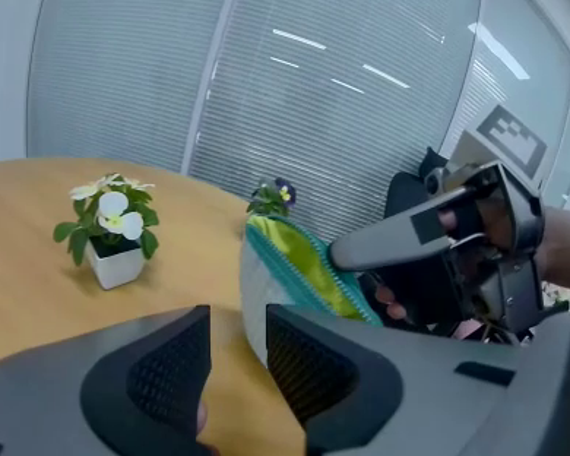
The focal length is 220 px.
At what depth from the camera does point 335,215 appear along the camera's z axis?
1049 millimetres

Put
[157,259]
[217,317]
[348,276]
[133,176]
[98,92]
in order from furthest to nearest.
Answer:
[98,92], [133,176], [157,259], [217,317], [348,276]

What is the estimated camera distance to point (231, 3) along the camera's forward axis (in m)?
0.583

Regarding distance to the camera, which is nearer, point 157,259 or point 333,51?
point 157,259

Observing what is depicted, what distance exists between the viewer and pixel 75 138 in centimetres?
73.8

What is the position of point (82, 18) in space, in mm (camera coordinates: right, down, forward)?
(-902, -972, 470)

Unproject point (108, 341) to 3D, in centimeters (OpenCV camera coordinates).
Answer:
(-6.0, 4.3, 6.0)

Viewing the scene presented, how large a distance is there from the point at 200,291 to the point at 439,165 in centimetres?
98.3

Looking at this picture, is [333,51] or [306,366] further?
[333,51]

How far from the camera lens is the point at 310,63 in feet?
2.435

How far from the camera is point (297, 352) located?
9.2 centimetres

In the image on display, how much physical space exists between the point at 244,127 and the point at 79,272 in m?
0.791

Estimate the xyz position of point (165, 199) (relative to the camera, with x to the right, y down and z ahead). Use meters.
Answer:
(-0.288, -0.066, 0.482)

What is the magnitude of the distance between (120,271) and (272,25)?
3.171 ft

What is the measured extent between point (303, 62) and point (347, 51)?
18.8 cm

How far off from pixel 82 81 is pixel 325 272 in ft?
4.188

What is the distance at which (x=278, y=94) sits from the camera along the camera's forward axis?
789 mm

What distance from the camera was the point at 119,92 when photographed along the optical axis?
0.685m

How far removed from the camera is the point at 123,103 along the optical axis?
709 mm

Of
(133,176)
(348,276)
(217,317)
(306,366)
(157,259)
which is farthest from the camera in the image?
(133,176)

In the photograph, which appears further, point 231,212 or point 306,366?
point 231,212

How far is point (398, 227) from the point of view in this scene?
140 millimetres

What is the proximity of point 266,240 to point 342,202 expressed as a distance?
902 mm
